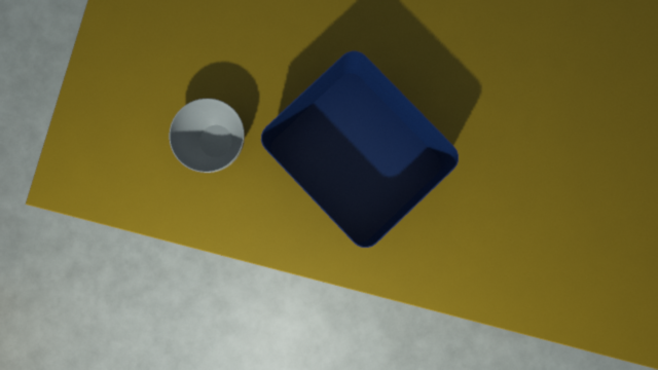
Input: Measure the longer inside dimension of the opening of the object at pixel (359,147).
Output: 22.2 centimetres
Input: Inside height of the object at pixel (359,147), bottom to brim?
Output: 9.0 centimetres
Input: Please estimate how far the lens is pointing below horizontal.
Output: 86 degrees
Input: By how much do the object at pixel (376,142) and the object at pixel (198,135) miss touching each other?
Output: 3.2 centimetres
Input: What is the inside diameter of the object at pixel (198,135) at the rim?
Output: 11.0 centimetres
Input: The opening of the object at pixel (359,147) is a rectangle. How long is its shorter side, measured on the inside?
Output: 19.2 centimetres
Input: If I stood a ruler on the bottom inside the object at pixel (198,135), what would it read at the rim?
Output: 5.1 centimetres
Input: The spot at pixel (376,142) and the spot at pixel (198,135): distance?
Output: 28.9 centimetres
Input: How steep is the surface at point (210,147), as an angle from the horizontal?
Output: 0 degrees
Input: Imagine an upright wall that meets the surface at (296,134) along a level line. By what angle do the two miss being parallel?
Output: 90 degrees
